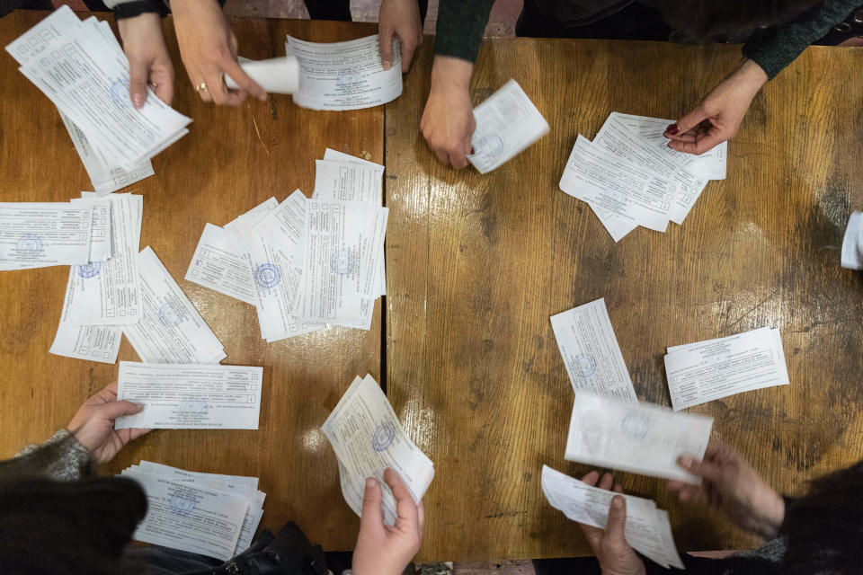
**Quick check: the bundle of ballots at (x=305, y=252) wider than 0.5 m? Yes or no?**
no

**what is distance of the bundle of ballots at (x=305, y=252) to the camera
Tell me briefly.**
The bundle of ballots at (x=305, y=252) sits 95.4 cm from the camera.

